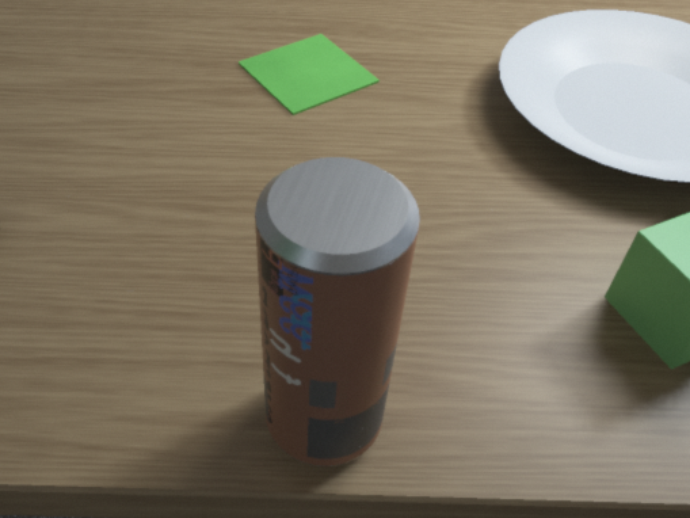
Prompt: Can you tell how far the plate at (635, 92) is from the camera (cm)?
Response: Approx. 51.0 centimetres

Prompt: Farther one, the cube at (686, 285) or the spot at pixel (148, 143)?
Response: The spot at pixel (148, 143)

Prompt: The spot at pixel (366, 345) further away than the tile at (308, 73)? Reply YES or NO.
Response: NO

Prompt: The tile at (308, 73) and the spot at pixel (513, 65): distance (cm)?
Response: Approx. 14.2 centimetres

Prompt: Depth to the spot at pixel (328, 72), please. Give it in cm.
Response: Approx. 51.2 centimetres

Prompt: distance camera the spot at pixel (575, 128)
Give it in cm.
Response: Approx. 47.9 centimetres

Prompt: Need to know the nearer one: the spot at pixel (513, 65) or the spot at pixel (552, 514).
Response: The spot at pixel (552, 514)

